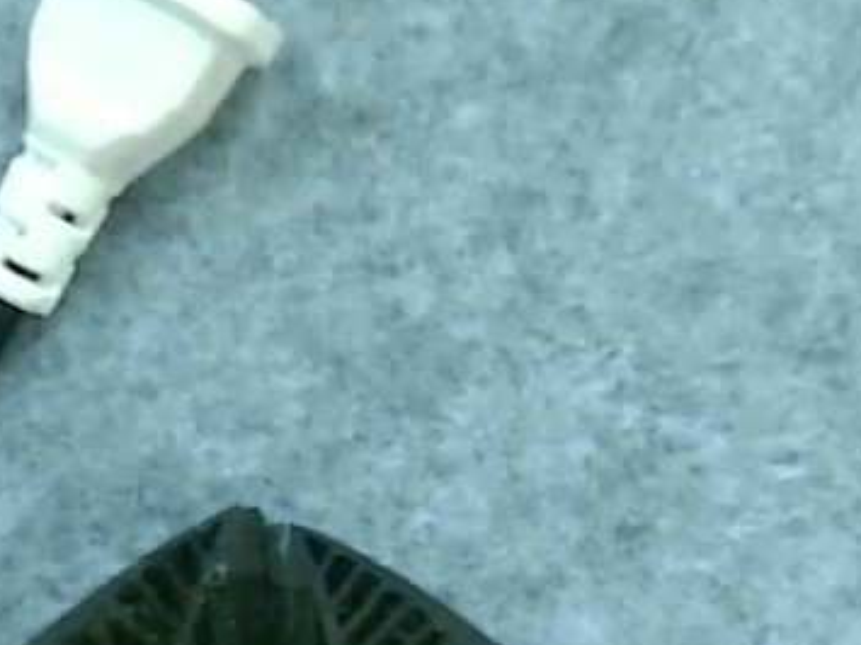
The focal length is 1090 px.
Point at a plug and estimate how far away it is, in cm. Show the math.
Pixel: (146, 42)
Edge pixels: (29, 41), (230, 87)
Size in pixels = √((230 − 29)² + (87 − 41)²) = 206 px
Actual size ≈ 2.0 cm
Distance = focal length × actual size / size in pixels = 1090 × 2.0 / 206 = 10.6 cm
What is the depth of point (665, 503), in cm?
12.1
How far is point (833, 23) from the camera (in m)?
0.123
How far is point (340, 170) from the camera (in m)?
0.121
